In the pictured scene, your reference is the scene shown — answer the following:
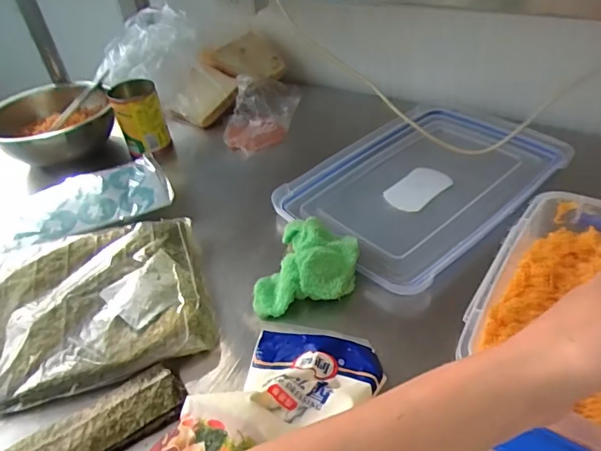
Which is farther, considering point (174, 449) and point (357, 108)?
point (357, 108)

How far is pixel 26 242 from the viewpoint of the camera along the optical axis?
607mm

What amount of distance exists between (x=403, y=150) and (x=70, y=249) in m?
0.469

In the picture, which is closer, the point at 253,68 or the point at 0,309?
the point at 0,309

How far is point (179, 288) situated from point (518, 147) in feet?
1.674

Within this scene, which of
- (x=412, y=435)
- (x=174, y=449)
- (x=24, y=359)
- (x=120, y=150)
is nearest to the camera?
(x=412, y=435)

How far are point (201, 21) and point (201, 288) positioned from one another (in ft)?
2.184

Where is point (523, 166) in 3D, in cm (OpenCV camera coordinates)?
(31.3, -8.3, 67.4)

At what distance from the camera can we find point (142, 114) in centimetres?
77.0

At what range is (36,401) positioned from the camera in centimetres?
46.7

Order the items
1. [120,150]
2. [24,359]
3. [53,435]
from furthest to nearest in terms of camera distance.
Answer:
[120,150] → [24,359] → [53,435]

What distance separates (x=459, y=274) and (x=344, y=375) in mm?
193

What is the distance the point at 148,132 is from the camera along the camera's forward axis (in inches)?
31.14

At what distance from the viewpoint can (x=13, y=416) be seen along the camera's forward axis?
475mm

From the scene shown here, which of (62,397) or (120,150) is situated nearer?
(62,397)

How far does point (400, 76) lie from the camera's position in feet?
2.890

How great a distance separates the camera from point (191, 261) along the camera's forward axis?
0.564m

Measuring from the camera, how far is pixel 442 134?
30.14 inches

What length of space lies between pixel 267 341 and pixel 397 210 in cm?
25.4

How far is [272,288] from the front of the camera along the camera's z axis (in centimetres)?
54.0

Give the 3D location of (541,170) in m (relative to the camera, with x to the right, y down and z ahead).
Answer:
(0.332, -0.075, 0.659)

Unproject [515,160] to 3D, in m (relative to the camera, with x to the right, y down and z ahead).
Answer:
(0.309, -0.094, 0.688)

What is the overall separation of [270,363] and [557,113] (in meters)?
0.645
